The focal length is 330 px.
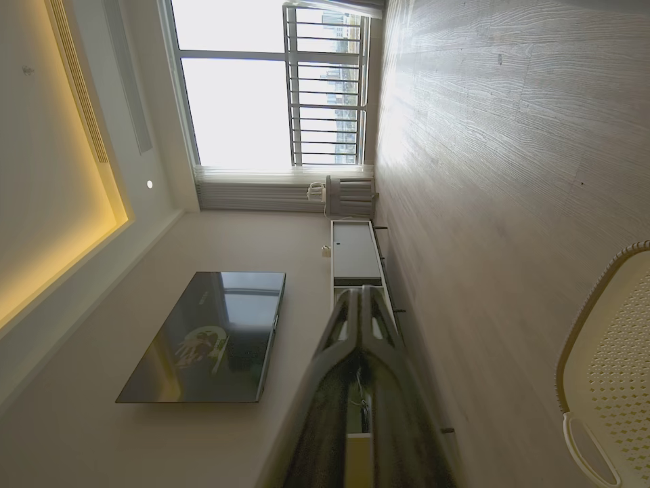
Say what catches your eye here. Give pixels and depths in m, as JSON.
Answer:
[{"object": "basket", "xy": [630, 352], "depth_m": 0.404}, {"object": "dark wall screen", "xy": [210, 339], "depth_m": 2.063}]

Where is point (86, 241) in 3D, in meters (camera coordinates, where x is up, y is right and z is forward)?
(0.020, -1.980, 2.938)

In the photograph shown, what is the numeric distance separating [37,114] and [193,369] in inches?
89.93

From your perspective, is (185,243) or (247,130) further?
(247,130)

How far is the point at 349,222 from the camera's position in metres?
2.706

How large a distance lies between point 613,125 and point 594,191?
0.118m

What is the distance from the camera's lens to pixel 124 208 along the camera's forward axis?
10.494 ft

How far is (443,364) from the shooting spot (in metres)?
1.478

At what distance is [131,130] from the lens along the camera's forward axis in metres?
3.426

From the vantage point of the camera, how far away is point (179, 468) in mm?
1513

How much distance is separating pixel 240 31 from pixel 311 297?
2887mm

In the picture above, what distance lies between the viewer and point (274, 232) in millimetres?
3256

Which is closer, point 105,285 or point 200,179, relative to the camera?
point 105,285

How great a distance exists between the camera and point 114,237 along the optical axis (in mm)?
3027

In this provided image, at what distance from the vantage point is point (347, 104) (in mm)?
3526

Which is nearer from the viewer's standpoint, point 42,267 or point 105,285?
point 42,267

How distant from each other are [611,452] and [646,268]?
24.8 cm

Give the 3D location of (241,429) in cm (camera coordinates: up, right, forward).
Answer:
(-88.8, -39.7, 163.5)
